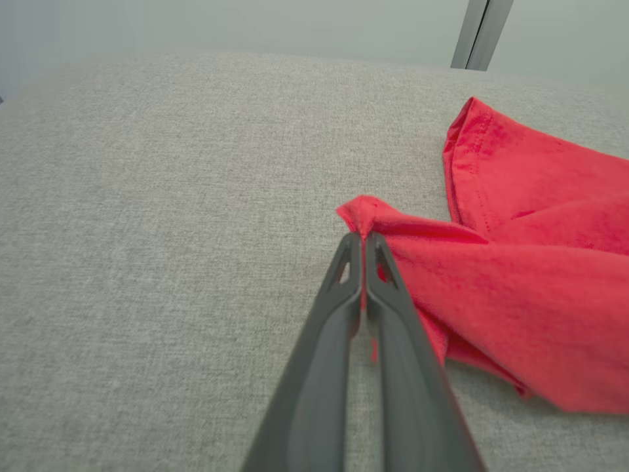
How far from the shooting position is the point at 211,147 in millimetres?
212

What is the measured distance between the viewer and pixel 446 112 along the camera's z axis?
0.784ft

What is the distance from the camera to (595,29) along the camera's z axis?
1.604 ft

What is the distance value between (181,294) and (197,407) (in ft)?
0.158

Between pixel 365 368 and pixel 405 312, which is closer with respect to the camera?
pixel 405 312

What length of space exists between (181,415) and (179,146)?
0.514 feet

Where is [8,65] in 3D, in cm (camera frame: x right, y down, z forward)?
(-62.1, -34.6, 67.1)

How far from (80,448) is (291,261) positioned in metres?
0.102

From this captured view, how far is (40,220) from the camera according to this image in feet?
0.595

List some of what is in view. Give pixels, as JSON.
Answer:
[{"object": "red cloth", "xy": [557, 288]}]

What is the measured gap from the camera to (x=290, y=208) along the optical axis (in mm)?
177

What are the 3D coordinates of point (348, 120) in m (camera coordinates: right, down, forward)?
(0.024, -0.084, 0.229)

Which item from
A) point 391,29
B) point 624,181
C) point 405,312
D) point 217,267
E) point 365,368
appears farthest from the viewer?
point 391,29

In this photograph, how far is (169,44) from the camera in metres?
0.609

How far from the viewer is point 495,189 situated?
0.176 m

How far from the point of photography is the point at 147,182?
7.64 inches

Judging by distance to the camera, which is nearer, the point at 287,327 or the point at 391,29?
the point at 287,327

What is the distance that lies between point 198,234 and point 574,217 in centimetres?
19.1
